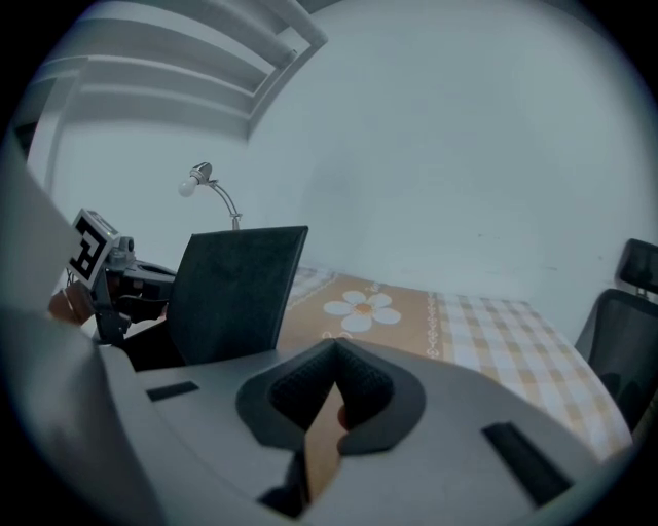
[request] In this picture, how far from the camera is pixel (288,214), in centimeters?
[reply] 62.9 centimeters
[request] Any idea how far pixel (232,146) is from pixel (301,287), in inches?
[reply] 33.1 inches
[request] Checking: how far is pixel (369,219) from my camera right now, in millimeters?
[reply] 473 millimeters
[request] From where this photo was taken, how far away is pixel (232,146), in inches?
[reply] 24.6 inches
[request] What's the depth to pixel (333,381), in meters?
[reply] 0.095 meters
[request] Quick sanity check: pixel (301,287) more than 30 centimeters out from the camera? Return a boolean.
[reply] True
